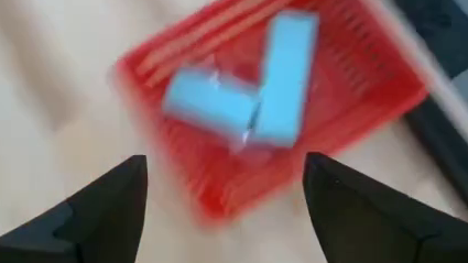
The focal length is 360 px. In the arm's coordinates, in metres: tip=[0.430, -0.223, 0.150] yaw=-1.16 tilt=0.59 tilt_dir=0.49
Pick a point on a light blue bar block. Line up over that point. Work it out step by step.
Light blue bar block: pixel (293, 24)
Going straight down, the gripper lands at: (218, 182)
Gap right in the picture: about 0.052 m
Gap up in the picture: about 0.106 m
Picture right, in the arm's axes = (cos(yaw), sin(yaw)) = (cos(-1.16), sin(-1.16)) = (0.399, -0.917)
Picture up, in the arm's axes = (-sin(yaw), cos(yaw)) = (0.917, 0.399)
Move = gap right * picture right + gap up * picture up = 0.052 * (0.399, -0.917) + 0.106 * (0.917, 0.399) = (0.118, -0.005) m
Target = tip + move = (0.430, -0.223) + (0.118, -0.005) = (0.548, -0.228) m
Length of the move = sqrt(0.118^2 + (-0.005)^2) = 0.118 m
Lined up before the move (within 0.02 m)? 0.118 >= 0.02, so no
